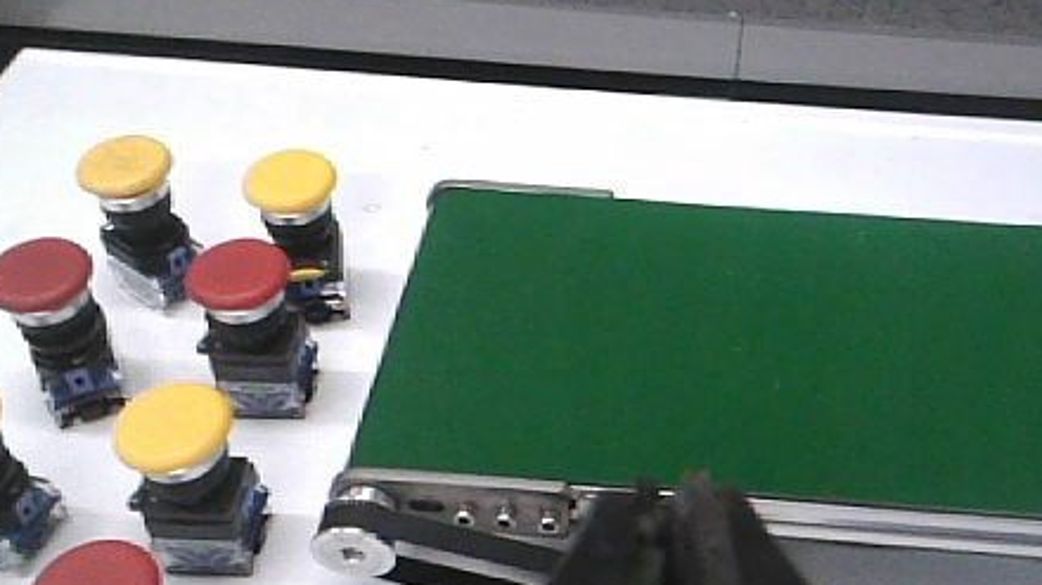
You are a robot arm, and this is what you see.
The span of the yellow button @ (174, 427) from edge to edge is 0.038 meters.
